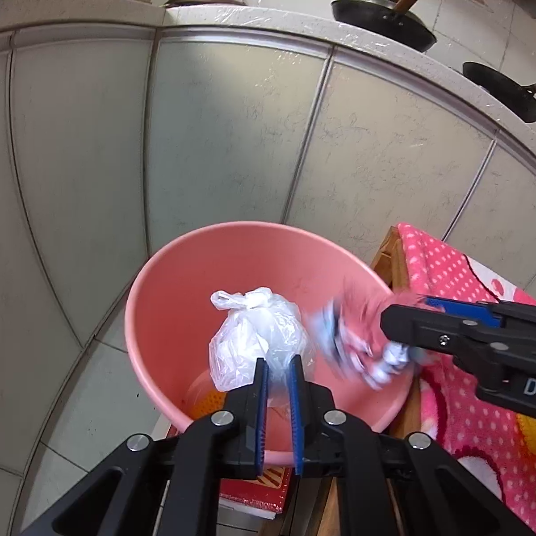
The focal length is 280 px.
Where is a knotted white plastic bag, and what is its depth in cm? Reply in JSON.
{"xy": [263, 325], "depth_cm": 13.6}
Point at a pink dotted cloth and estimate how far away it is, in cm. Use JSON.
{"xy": [481, 434], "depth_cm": 15.1}
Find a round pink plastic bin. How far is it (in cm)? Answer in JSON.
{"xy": [171, 315], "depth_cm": 23.3}
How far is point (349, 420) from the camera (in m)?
0.075
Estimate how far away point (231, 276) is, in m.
0.289
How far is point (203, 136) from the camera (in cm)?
51.2
